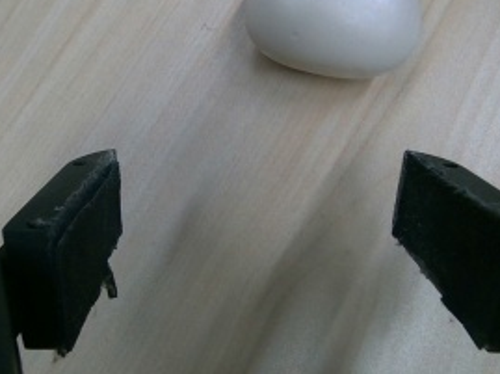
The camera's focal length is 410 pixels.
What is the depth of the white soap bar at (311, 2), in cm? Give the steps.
Real span ~ 5.0 cm
Edges: (246, 2), (417, 2)
Span in the image = 417 - 246 = 171 px
Depth = focal length * real span / span in the image = 410 * 5.0 / 171 = 12.0 cm
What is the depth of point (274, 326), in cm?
12.4
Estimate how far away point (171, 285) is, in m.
0.129
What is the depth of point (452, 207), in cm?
7.8
